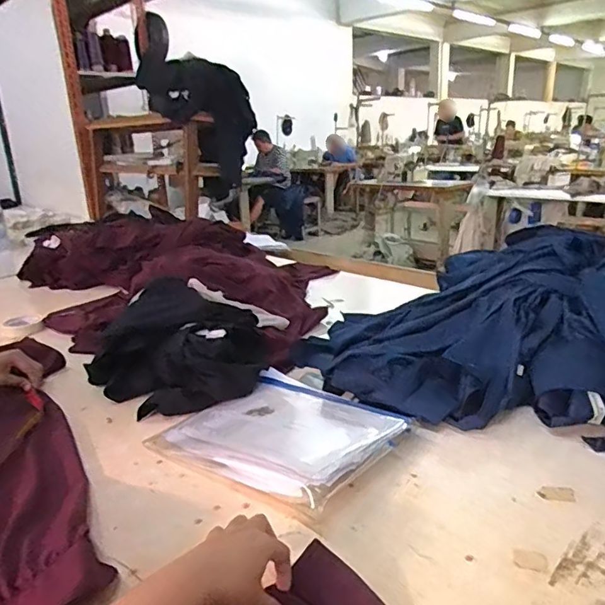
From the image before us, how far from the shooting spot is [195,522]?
59.7 cm

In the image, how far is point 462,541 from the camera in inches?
21.69

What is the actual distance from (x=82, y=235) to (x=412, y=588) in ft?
4.522

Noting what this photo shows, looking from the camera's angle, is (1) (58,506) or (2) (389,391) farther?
(2) (389,391)

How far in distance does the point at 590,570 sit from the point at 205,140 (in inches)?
81.12

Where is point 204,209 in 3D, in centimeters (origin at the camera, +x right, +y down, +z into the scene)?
(-45.0, -42.7, 231.8)

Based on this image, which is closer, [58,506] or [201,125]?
[58,506]

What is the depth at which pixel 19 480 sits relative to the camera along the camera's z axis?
682 millimetres

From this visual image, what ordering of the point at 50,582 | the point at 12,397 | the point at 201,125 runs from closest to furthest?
the point at 50,582 < the point at 12,397 < the point at 201,125

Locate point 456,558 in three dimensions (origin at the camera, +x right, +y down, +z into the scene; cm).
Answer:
(16.1, 26.8, 52.8)

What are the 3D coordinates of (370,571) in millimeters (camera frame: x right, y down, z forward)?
(69, 273, 511)

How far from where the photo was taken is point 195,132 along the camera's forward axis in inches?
82.99

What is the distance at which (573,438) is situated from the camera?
2.343 ft

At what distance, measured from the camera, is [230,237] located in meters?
1.668

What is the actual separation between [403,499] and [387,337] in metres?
0.336

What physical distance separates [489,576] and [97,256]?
1349 mm

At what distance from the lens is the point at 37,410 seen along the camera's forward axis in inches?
33.86

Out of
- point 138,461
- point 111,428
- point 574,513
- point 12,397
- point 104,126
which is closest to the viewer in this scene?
point 574,513

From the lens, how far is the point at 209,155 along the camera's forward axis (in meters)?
2.248

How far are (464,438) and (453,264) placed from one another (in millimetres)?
502

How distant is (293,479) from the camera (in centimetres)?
59.5

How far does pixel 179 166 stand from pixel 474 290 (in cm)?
163.3

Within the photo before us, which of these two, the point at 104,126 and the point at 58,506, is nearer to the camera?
the point at 58,506
